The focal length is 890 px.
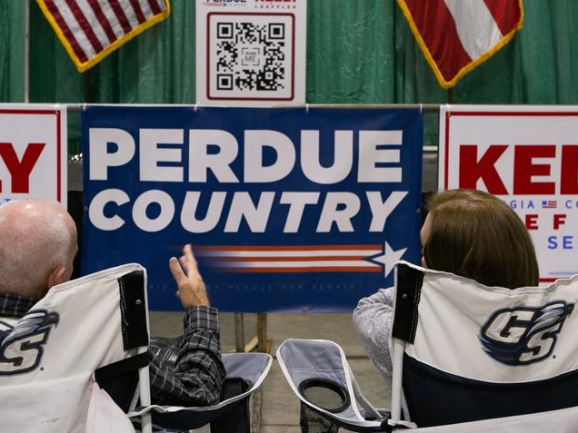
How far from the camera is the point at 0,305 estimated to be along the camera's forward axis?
1976mm

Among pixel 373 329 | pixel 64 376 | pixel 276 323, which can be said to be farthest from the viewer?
pixel 276 323

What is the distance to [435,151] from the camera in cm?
676

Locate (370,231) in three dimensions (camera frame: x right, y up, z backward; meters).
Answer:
(0.39, -0.07, -4.28)

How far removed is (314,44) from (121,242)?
3.77m

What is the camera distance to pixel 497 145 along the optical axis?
4.39m

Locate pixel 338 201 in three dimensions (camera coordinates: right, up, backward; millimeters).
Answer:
(236, 74, -4240)

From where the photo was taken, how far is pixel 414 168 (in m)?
4.30

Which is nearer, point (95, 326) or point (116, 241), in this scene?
point (95, 326)

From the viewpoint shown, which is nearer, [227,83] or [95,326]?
[95,326]

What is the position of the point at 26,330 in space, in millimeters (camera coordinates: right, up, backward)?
(-546, -239, -1839)

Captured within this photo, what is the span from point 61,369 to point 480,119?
2.97 meters

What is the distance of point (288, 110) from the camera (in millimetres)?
4171

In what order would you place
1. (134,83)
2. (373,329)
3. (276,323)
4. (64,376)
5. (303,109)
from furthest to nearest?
(134,83), (276,323), (303,109), (373,329), (64,376)

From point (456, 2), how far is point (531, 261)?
556cm

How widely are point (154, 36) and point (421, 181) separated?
12.9 feet

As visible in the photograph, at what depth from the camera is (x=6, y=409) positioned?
5.97 feet

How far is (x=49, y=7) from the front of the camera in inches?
283

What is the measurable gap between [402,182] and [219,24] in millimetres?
2974

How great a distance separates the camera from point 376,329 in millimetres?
2224

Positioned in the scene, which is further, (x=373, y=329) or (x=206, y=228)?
(x=206, y=228)

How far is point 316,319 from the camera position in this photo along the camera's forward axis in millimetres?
6480

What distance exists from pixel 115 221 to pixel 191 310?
209 cm
